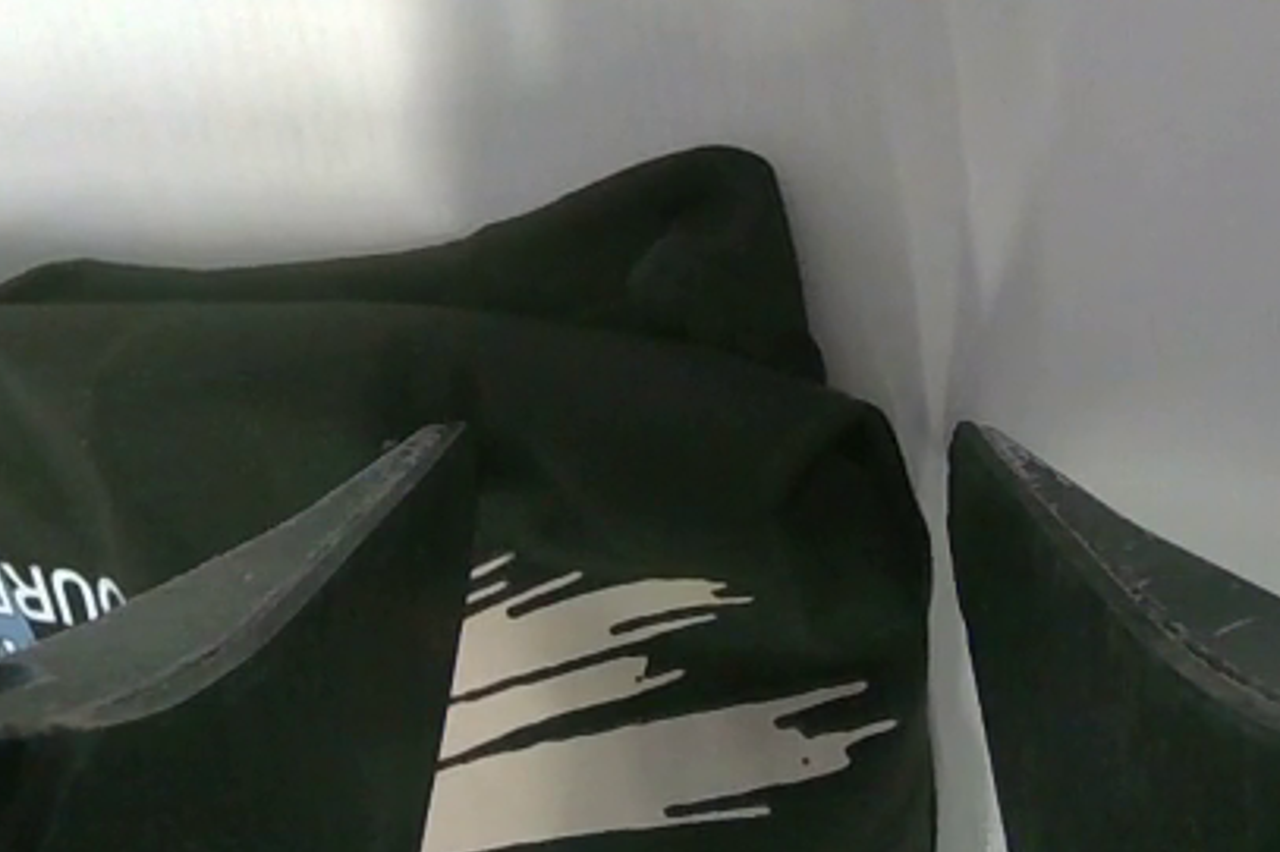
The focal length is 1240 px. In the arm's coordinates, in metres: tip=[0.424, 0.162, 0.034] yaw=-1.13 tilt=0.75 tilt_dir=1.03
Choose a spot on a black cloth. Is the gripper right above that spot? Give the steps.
Black cloth: at (108, 422)
Spot straight below the gripper: (709, 451)
Offset right in the picture ≈ -0.095 m
Offset up in the picture ≈ -0.008 m, ignoring height (the point only appears above the landing spot because of the viewpoint)
Picture right, in the arm's axes = (cos(yaw), sin(yaw)) = (cos(-1.13), sin(-1.13)) = (0.427, -0.904)
Picture up, in the arm's axes = (-sin(yaw), cos(yaw)) = (0.904, 0.427)
Move = offset right × picture right + offset up × picture up = -0.095 × (0.427, -0.904) + (-0.008) × (0.904, 0.427) = (-0.048, 0.082) m
Goal = tip + move = (0.424, 0.162) + (-0.048, 0.082) = (0.376, 0.244) m
Distance to move = √((-0.048)² + 0.082²) = 0.095 m
Lined up (within 0.02 m)? 0.095 ≥ 0.02, so no
